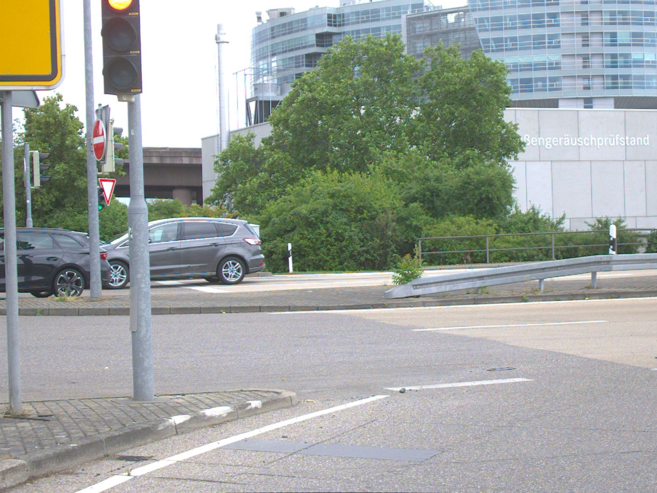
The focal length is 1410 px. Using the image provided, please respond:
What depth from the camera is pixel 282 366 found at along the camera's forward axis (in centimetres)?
1514

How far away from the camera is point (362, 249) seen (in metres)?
50.9

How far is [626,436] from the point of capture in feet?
32.8

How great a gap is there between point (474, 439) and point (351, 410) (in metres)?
1.90

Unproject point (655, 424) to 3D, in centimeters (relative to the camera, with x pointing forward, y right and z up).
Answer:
(1055, 245, -132)

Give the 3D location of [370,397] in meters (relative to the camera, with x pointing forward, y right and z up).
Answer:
(12.50, 0.38, -1.33)

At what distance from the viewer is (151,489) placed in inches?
311

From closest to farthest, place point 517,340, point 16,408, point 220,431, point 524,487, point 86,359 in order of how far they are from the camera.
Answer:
point 524,487 < point 220,431 < point 16,408 < point 86,359 < point 517,340

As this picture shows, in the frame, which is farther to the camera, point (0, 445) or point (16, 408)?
point (16, 408)

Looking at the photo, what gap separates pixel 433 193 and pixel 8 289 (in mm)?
28017

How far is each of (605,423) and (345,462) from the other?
8.88 feet

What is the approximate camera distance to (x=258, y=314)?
23.2 meters

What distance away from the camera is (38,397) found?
12.8m

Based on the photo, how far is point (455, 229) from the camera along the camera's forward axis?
166ft

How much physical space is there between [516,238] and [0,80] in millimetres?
42173

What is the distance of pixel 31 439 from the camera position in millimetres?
9082

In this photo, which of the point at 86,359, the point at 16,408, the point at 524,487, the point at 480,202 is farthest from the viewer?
the point at 480,202

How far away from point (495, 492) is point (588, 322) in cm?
1303

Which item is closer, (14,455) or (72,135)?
(14,455)

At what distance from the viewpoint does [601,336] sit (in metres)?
18.4

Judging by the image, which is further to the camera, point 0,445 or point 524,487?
point 0,445

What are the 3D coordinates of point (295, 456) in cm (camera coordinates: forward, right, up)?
(917, -21, -136)

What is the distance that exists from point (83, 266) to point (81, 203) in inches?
1150
